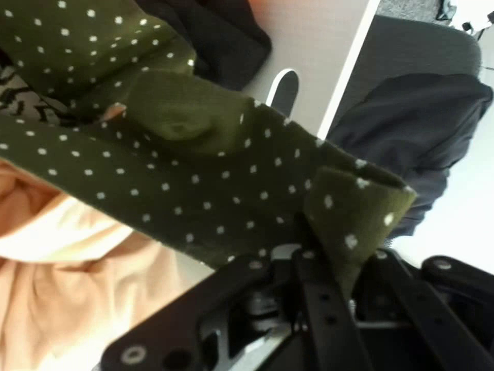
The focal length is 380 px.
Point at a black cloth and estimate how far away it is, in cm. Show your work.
Location: (407, 130)
Endpoints: (360, 103), (449, 169)
Span in pixels = sqrt((449 - 360)**2 + (169 - 103)**2) = 111 px
Real span ~ 10.6 cm
Distance = focal length * real span / span in pixels = 380 * 10.6 / 111 = 36.3 cm
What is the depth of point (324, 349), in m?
0.076
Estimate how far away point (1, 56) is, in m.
0.232
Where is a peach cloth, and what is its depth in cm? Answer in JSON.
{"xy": [45, 279], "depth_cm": 24.5}
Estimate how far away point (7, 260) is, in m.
0.236
